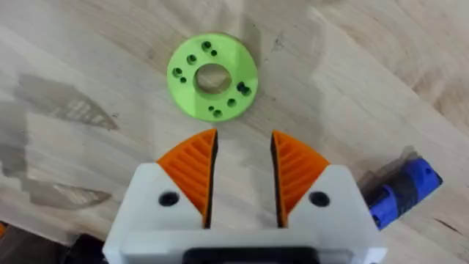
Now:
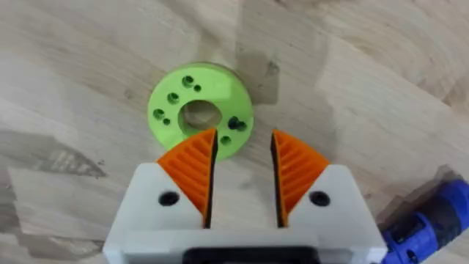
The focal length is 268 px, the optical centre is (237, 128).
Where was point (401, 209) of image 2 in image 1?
[371, 183]
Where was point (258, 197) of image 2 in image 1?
[251, 161]
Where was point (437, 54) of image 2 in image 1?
[411, 48]
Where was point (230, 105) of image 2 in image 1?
[239, 72]
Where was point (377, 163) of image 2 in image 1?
[355, 139]
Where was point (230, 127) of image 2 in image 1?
[237, 91]
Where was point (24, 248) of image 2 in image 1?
[26, 194]
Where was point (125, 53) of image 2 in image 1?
[153, 16]
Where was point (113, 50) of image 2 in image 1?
[143, 12]
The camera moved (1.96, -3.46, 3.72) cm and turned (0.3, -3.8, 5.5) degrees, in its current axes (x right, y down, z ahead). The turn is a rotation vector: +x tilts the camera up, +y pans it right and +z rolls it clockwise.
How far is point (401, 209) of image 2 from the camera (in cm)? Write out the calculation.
Match in image 1: (371, 183)
Lens distortion: small
With the camera's turn undone = (371, 183) rotated by (-0.3, 3.8, -5.5) degrees = (399, 172)
Shift in y = 172 − 209 = -37 px
Pixels from centre = 172 − 128 = 44 px
Depth = (focal length × move down − pixels from centre × move ahead) ÷ shift = (268 × (-3.46) − 44 × 3.72) ÷ (-37) = (-927.28 − 163.68) ÷ (-37) = -1090.96 ÷ (-37) = 29.5 cm
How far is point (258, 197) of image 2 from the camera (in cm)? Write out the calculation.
Match in image 1: (251, 161)
Lens distortion: small
With the camera's turn undone = (251, 161) rotated by (-0.3, 3.8, -5.5) degrees = (272, 160)
Shift in y = 160 − 197 = -37 px
Pixels from centre = 160 − 128 = 32 px
Depth = (focal length × move down − pixels from centre × move ahead) ÷ shift = (268 × (-3.46) − 32 × 3.72) ÷ (-37) = (-927.28 − 119.04) ÷ (-37) = -1046.32 ÷ (-37) = 28.3 cm
